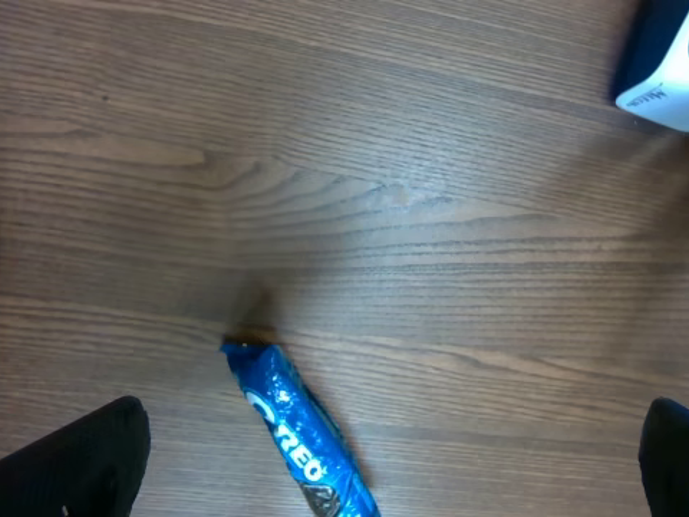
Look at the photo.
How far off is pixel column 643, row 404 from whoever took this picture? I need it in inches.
15.7 inches

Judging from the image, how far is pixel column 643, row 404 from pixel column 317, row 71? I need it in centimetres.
40.3 centimetres

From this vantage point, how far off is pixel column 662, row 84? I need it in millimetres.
311 millimetres

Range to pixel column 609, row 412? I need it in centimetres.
39.7 centimetres

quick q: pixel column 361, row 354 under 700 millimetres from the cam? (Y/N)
Y

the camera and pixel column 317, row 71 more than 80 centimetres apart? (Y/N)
N

